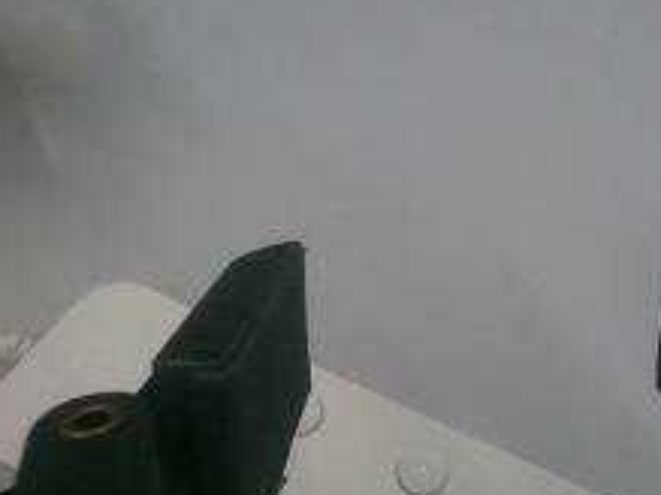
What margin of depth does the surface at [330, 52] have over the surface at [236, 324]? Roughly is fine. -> roughly 0.29m
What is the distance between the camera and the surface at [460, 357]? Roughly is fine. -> roughly 0.25m
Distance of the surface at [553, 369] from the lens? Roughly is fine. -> roughly 0.25m
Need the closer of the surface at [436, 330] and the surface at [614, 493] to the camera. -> the surface at [614, 493]
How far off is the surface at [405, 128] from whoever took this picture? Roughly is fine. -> roughly 0.33m
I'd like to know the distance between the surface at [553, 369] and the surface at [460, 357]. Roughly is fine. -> roughly 0.04m
